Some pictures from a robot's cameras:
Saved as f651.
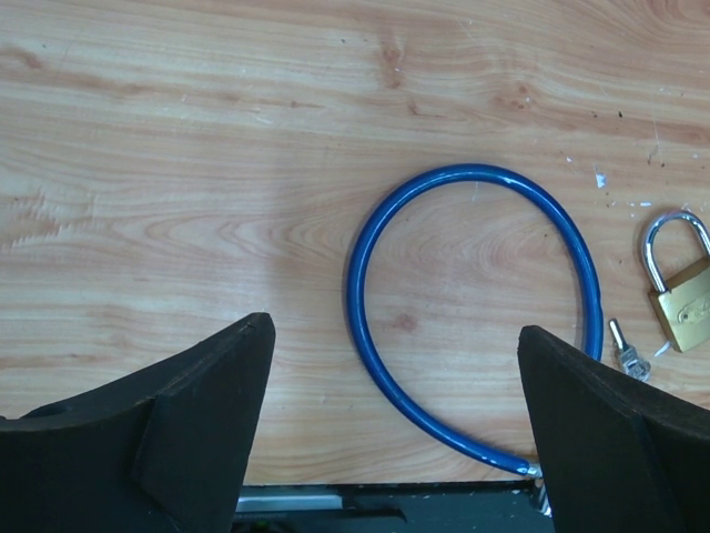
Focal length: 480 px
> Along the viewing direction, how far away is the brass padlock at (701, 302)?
roughly 32.9 cm
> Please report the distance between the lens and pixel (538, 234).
roughly 32.8 cm
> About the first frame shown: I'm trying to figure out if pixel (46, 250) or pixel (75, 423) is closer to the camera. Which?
pixel (75, 423)
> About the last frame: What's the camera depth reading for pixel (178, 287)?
roughly 30.8 cm
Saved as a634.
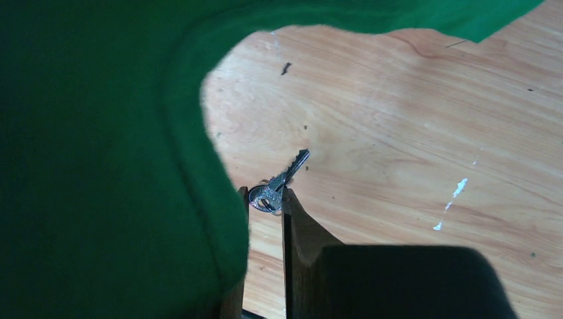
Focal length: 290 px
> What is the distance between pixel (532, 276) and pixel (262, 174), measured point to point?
roughly 20.5 cm
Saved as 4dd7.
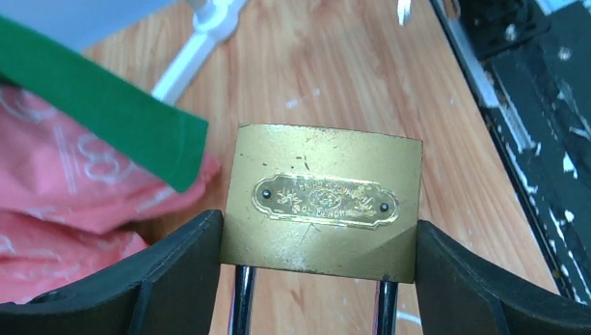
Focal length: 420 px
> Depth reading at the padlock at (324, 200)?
roughly 13.7 cm
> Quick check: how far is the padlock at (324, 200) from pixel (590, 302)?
roughly 25.2 cm
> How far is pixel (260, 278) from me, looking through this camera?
roughly 39.5 cm
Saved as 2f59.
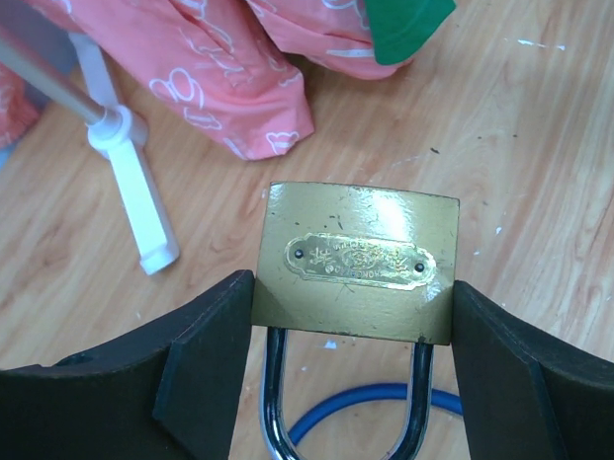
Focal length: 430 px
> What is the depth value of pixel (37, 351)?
roughly 44.5 cm
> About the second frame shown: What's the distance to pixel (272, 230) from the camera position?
roughly 22.8 cm
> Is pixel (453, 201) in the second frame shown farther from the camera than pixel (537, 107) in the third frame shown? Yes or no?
no
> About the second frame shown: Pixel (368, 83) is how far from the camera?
roughly 17.8 cm
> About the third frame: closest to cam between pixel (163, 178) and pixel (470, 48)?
pixel (163, 178)
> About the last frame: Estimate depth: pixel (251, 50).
roughly 32.8 cm
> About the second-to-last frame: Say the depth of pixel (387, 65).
roughly 44.0 cm
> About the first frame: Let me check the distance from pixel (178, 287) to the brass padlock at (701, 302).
roughly 36.6 cm
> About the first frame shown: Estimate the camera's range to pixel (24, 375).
roughly 30.5 cm
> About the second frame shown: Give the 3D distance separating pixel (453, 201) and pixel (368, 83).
roughly 10.0 cm
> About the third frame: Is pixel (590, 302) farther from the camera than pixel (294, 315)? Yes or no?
no
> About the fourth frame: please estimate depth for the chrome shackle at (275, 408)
roughly 14.0 cm
